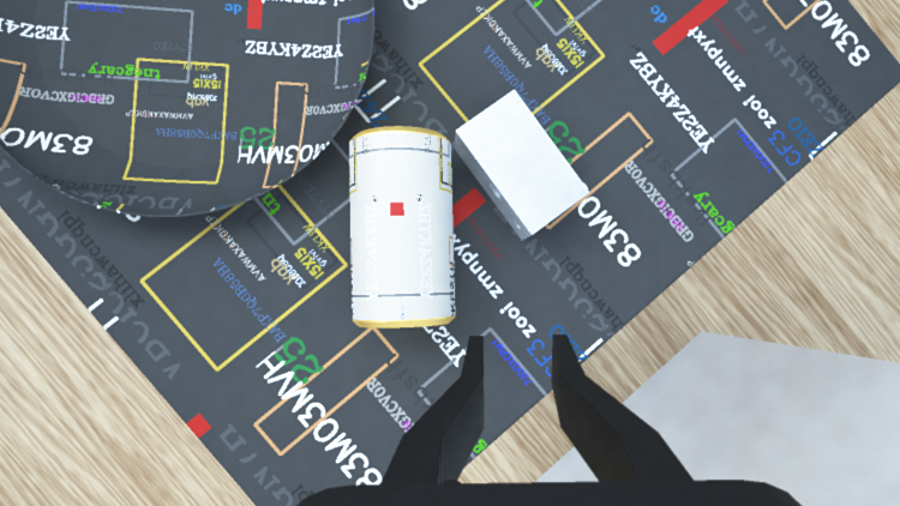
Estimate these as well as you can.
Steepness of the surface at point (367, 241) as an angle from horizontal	37 deg
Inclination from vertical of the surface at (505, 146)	90 deg
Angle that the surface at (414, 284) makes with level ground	14 deg
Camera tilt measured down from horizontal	86 deg
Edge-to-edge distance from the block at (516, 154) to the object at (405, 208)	0.6 cm
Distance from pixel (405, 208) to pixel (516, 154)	8.4 cm
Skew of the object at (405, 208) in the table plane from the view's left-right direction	89 deg
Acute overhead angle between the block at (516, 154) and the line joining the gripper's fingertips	54 deg
